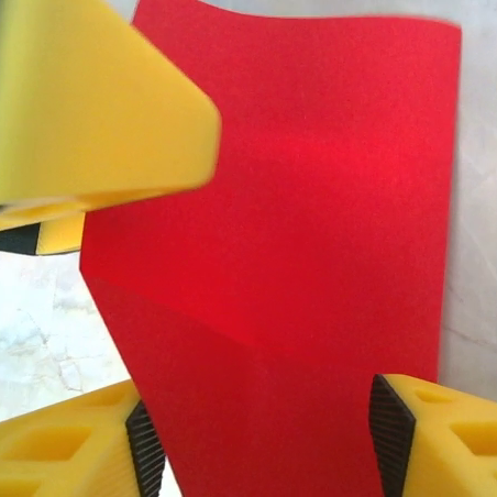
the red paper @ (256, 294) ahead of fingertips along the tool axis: 4 centimetres
